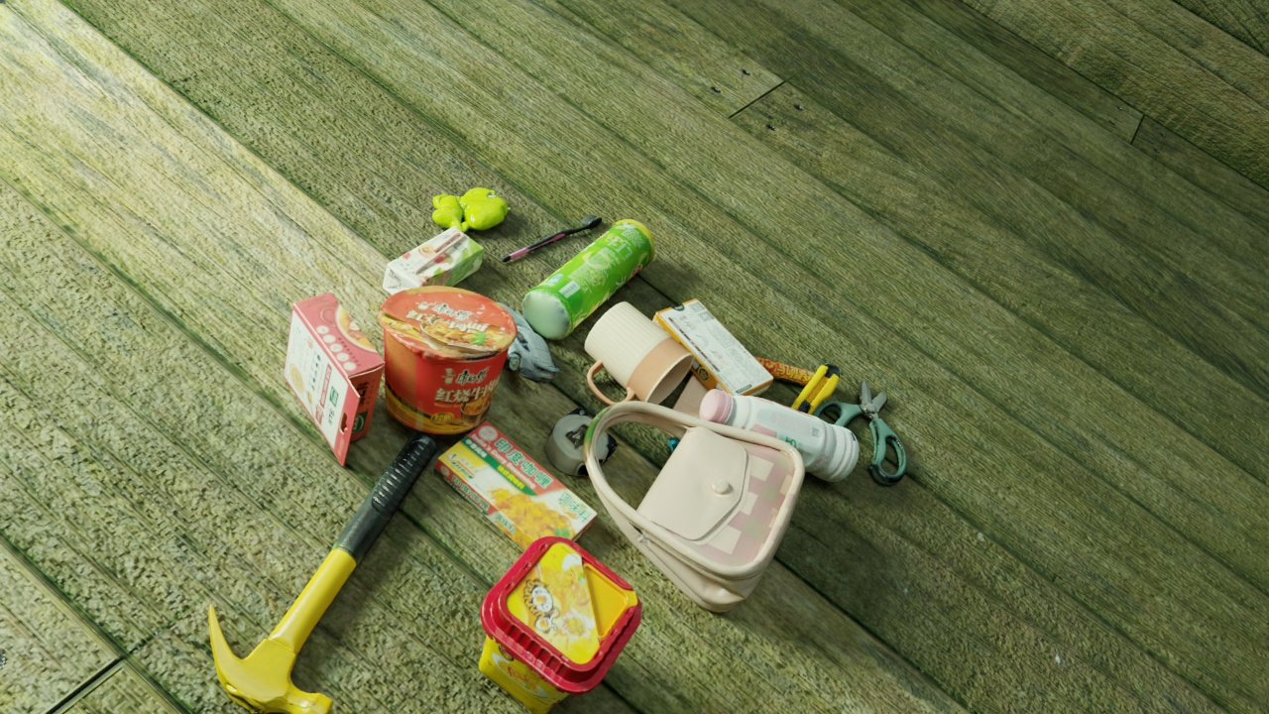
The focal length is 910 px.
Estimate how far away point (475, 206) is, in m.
1.173
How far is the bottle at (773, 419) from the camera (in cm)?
105.8
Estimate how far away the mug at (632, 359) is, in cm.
107.7
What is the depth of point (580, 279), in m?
1.113
